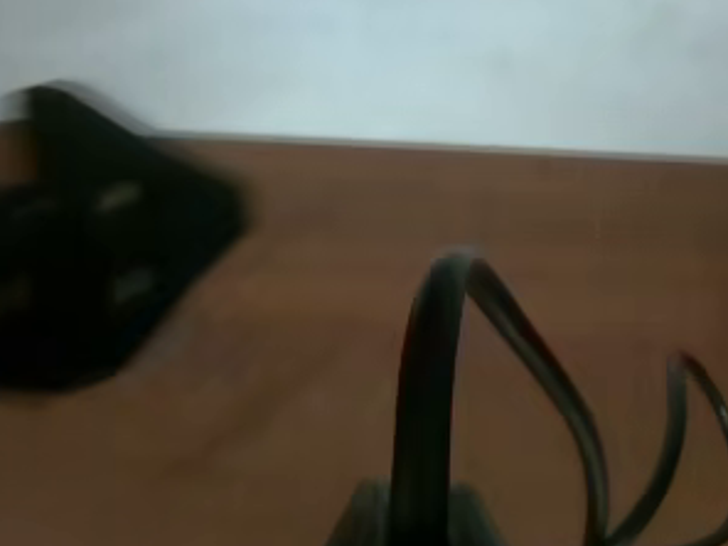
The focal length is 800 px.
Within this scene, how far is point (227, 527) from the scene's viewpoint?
0.508 metres

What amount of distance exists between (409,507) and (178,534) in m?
0.461

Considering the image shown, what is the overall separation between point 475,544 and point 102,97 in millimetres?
606

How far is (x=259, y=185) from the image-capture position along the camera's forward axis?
2.030 feet

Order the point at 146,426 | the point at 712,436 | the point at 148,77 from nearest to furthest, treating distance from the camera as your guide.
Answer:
the point at 712,436 → the point at 146,426 → the point at 148,77

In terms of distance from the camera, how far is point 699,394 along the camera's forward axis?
511mm

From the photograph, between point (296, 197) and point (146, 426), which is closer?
point (146, 426)

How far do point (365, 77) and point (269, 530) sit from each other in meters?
0.305

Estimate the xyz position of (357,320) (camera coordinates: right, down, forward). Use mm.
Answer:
(-3, 33, 560)

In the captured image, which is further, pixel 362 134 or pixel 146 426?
pixel 362 134

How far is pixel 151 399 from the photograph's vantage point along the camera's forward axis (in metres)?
0.550

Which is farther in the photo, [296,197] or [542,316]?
[296,197]

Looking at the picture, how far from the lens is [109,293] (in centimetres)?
18.2

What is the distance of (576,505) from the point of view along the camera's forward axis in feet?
1.606

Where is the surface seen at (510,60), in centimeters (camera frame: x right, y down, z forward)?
(9.8, -14.2, 52.0)

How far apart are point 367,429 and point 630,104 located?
28.8cm

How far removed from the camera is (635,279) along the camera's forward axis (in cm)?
55.1

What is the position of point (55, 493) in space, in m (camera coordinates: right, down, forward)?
(-0.194, 0.139, 0.529)

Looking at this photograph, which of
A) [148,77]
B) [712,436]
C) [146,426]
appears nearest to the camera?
[712,436]

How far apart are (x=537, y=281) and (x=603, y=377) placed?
0.265 ft

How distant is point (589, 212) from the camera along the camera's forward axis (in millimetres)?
578

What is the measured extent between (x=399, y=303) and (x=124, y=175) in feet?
1.261

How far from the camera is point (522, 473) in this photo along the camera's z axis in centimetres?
50.1
